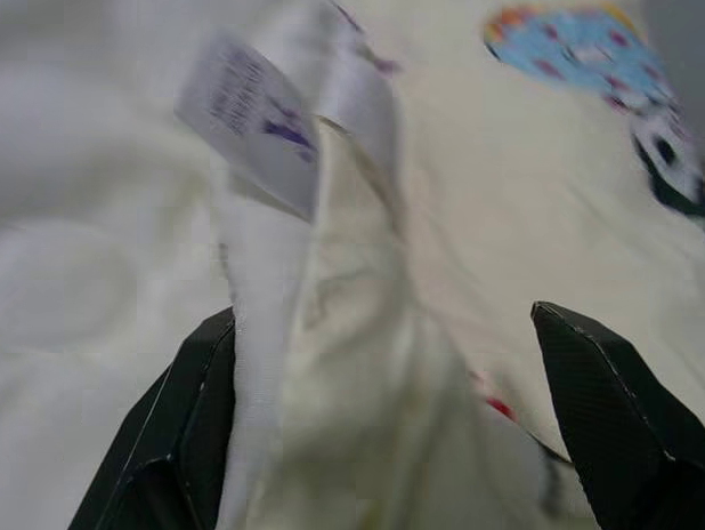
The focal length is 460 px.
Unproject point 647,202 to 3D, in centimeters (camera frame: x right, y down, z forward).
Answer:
(16.6, -3.5, 25.5)

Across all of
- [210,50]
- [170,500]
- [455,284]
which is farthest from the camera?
[455,284]

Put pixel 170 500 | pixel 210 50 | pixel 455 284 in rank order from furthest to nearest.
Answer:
pixel 455 284, pixel 210 50, pixel 170 500

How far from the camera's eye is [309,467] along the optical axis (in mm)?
79

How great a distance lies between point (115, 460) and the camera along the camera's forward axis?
67mm

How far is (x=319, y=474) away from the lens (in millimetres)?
80

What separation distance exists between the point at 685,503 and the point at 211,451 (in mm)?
72

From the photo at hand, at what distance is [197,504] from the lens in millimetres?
72

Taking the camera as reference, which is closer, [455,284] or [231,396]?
[231,396]

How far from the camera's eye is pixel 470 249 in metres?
0.24

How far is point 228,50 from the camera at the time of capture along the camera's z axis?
101 mm

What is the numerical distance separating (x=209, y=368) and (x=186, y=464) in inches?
0.59

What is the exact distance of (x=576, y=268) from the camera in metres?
0.22

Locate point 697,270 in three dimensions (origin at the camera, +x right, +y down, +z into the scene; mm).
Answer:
(173, 3, 229)

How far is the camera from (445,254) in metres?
0.23

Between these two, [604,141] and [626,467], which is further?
[604,141]

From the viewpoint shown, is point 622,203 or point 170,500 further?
point 622,203

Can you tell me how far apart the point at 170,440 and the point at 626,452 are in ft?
0.24

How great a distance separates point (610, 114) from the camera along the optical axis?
0.998ft

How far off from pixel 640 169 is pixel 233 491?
0.949 feet

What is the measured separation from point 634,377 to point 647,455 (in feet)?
0.05

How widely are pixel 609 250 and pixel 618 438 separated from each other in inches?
7.07

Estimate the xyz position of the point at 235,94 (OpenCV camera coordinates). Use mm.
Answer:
(-25, -37, 99)
